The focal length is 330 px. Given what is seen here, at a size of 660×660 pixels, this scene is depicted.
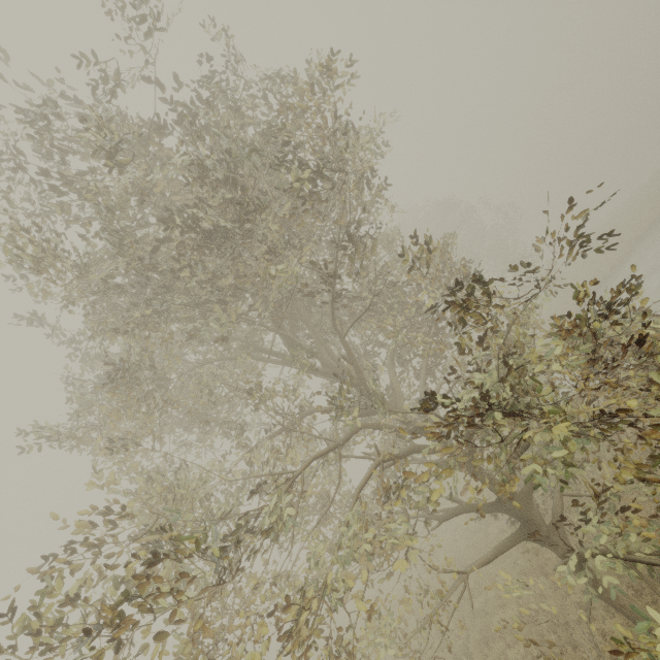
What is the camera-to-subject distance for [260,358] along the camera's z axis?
8375 millimetres

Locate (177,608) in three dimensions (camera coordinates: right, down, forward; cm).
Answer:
(-151, 278, 329)

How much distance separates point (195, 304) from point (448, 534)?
16.4 metres

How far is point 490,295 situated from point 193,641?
471cm

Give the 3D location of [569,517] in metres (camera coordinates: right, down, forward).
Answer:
(7.06, 5.51, 9.72)

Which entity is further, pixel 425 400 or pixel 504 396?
pixel 504 396

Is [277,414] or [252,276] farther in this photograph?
[277,414]

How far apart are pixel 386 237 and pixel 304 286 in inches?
218

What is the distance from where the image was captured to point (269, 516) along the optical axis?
485 cm

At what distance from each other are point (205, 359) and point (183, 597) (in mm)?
5843

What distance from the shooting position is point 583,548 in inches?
213

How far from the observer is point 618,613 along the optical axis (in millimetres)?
6723

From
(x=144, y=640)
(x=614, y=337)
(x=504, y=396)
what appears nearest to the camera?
(x=614, y=337)

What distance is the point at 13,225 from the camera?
4266 millimetres

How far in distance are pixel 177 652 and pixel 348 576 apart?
1950mm

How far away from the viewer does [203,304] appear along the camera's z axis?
611 cm

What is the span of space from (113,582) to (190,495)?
1493 millimetres

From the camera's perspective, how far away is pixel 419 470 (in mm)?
31094

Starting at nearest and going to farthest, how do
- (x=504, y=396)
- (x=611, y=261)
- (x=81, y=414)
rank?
(x=504, y=396) < (x=81, y=414) < (x=611, y=261)

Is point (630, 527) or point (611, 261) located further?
point (611, 261)

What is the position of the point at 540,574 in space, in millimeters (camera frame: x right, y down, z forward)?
(6136, 7126, 9602)
